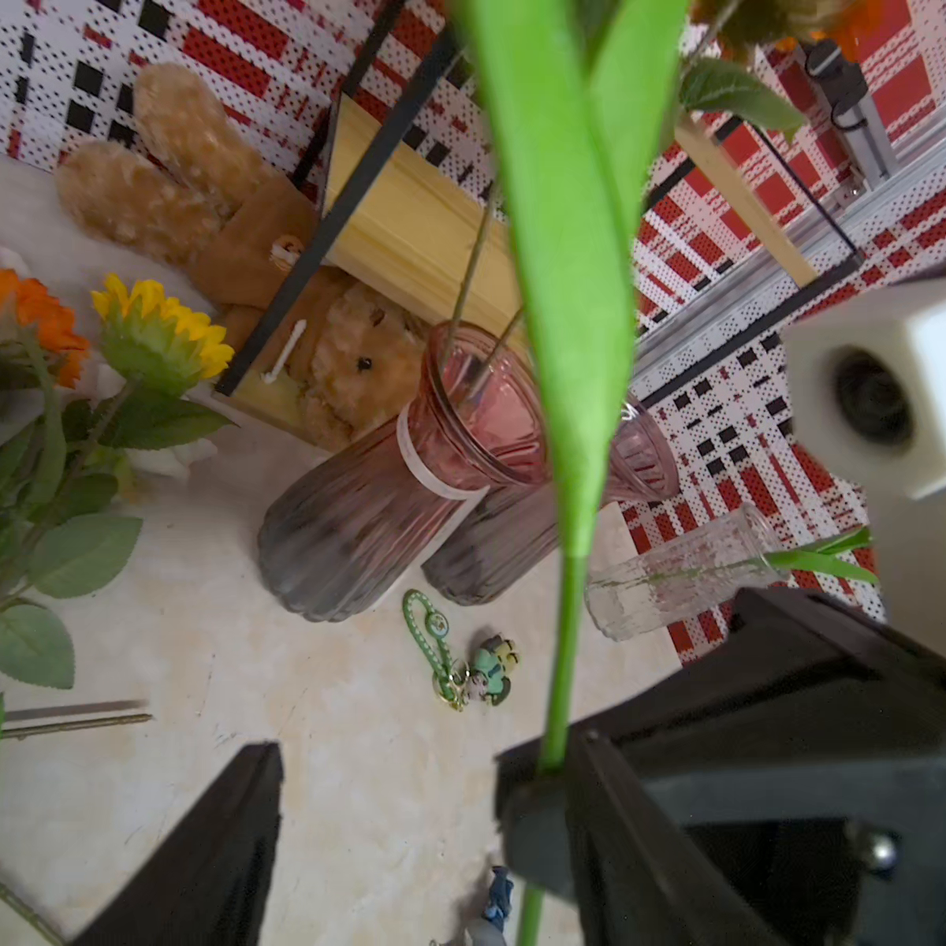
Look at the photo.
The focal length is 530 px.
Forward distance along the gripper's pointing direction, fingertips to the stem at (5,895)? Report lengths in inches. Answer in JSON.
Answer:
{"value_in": 2.6}
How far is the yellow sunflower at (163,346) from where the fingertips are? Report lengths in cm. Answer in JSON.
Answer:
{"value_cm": 30.8}
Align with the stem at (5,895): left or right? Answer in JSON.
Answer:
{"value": "left"}
